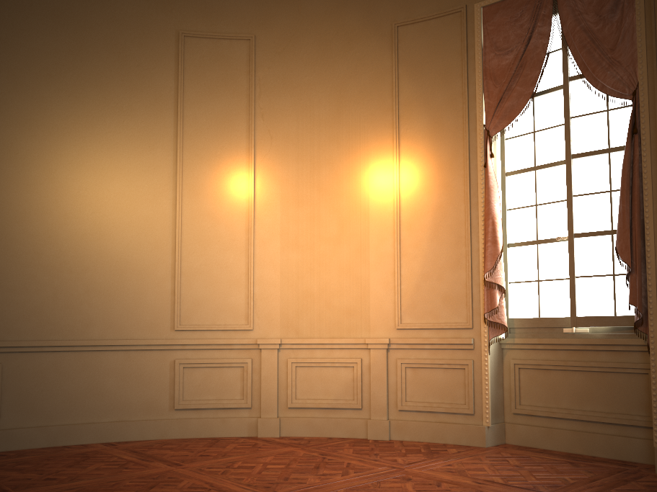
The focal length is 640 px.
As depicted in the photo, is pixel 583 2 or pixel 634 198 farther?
pixel 583 2

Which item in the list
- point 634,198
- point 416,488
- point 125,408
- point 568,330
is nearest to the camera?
point 416,488

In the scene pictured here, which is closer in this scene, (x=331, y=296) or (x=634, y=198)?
(x=634, y=198)

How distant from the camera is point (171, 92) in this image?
241 inches

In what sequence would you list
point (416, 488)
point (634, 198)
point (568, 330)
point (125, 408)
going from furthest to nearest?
point (125, 408) → point (568, 330) → point (634, 198) → point (416, 488)

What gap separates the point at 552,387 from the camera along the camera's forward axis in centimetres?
501

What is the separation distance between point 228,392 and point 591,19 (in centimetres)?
432

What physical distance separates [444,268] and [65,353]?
333cm

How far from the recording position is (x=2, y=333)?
5.29m

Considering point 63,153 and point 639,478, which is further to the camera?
point 63,153

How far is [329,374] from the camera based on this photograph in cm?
577

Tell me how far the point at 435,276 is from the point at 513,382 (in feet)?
3.63

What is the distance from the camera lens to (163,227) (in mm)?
5937

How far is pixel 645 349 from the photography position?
14.6 feet

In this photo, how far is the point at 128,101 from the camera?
19.7 ft

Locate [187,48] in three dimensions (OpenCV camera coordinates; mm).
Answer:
(-1324, -1859, 6207)

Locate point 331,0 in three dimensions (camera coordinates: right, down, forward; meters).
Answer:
(0.03, -2.33, 6.23)

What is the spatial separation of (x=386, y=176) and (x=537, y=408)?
7.88ft

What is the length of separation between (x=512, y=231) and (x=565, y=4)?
1.82 metres

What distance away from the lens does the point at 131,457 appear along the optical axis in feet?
16.0

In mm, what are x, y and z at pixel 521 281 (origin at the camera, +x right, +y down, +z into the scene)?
(1617, 296, 5310)

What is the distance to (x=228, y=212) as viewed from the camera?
238 inches

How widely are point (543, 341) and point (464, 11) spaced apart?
2.91 m
